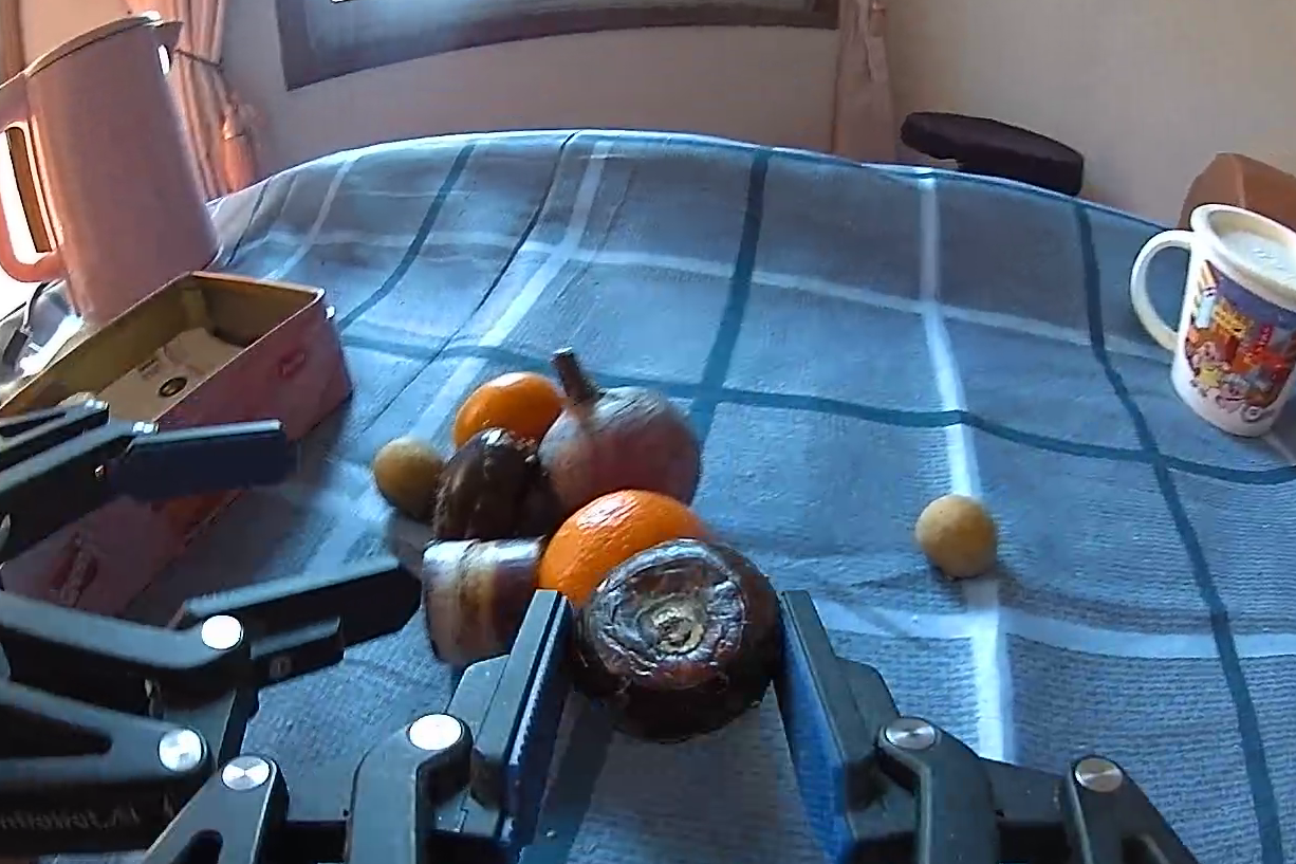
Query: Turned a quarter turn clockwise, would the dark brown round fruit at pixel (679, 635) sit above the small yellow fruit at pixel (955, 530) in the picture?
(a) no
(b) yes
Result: b
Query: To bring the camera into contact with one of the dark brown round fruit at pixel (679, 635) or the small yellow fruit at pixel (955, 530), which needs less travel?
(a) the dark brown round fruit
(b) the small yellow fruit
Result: a
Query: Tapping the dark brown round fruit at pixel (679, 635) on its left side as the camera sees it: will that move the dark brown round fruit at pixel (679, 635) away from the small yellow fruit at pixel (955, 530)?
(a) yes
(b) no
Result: b
